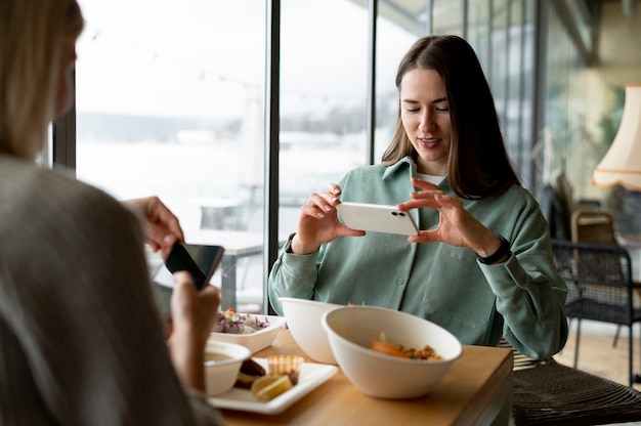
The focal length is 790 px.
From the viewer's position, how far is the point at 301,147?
2971 millimetres

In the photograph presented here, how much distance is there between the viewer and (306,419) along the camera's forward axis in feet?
3.88

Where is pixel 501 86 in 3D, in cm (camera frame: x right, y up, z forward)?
(153, 107, 666)

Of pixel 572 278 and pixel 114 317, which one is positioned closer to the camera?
pixel 114 317

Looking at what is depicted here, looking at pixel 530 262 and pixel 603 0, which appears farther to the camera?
pixel 603 0

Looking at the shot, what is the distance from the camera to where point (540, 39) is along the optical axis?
8.42 m

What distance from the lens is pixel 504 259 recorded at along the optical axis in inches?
64.9

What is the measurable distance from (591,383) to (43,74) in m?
2.06

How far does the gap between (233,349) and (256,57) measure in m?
1.49

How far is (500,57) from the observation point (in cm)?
654

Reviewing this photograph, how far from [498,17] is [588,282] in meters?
2.88

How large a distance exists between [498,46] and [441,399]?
554 cm

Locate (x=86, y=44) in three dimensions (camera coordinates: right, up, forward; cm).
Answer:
(-55, 40, 185)

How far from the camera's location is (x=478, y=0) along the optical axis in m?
5.70

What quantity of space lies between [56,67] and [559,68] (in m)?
10.5

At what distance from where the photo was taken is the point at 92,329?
2.39 feet

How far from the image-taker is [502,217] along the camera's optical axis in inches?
74.8

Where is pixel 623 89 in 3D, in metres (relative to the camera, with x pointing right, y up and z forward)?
(4.93, 2.01, 12.83)

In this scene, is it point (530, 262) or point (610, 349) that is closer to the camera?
point (530, 262)

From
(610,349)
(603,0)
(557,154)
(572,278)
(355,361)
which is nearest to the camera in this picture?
(355,361)

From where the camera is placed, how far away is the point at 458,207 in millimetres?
1618

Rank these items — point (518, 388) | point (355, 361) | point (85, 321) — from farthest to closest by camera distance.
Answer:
point (518, 388)
point (355, 361)
point (85, 321)

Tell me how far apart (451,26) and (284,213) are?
2.59 metres
